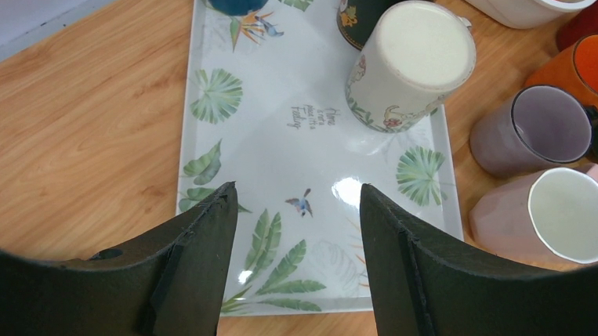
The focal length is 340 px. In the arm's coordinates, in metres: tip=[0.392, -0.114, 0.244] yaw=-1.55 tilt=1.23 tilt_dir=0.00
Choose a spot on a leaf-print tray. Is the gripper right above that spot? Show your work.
Leaf-print tray: pixel (276, 140)
Spot straight below the gripper: (285, 237)
Gap right in the picture ≈ -0.013 m
Gap up in the picture ≈ 0.108 m
Picture right, in the arm's axes = (cos(yaw), sin(yaw)) = (cos(-1.55), sin(-1.55)) = (0.021, -1.000)
Picture up, in the arm's axes = (-sin(yaw), cos(yaw)) = (1.000, 0.021)
Move = gap right × picture right + gap up × picture up = -0.013 × (0.021, -1.000) + 0.108 × (1.000, 0.021) = (0.108, 0.015) m
Goal = tip + move = (0.392, -0.114) + (0.108, 0.015) = (0.500, -0.099) m
Length of the move = √(0.108² + 0.015²) = 0.109 m
Lined up (within 0.02 m)? 0.109 ≥ 0.02, so no
